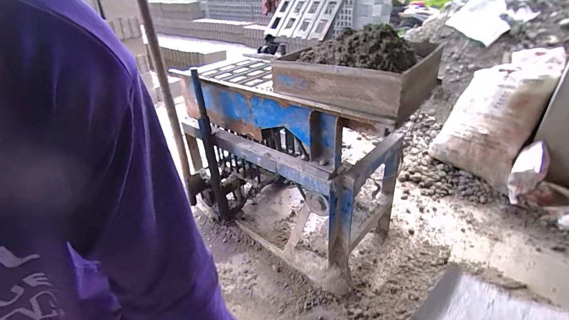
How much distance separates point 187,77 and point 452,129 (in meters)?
1.778

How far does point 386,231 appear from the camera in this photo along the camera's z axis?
154.9 cm

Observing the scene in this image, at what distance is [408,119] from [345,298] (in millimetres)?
1677

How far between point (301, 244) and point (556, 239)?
1.318 metres

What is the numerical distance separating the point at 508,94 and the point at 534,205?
0.689m

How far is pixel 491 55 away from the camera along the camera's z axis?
233.5cm

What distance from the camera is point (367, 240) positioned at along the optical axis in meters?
1.526

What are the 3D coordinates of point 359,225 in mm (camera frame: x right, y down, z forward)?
(320, 280, 1245)

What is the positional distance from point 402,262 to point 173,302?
132.8 centimetres

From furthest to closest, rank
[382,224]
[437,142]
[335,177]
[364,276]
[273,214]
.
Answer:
[437,142], [273,214], [382,224], [364,276], [335,177]

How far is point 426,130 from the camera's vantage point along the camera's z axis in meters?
2.359

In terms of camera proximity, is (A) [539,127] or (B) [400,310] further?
(A) [539,127]

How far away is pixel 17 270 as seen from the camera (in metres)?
0.194

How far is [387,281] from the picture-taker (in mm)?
1310

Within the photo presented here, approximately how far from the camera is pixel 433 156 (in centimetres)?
211.4

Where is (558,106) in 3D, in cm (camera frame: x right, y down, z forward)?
(171.1, -33.6, 181.0)

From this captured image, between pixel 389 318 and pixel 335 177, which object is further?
pixel 389 318

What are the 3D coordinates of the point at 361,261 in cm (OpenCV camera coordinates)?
(37.6, 49.4, 141.1)

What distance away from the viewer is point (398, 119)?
79.8 cm

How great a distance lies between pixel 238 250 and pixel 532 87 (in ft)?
6.636

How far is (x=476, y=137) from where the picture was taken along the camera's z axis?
1.826 metres

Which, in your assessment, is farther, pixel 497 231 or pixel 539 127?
pixel 539 127

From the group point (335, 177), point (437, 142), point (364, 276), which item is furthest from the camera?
point (437, 142)
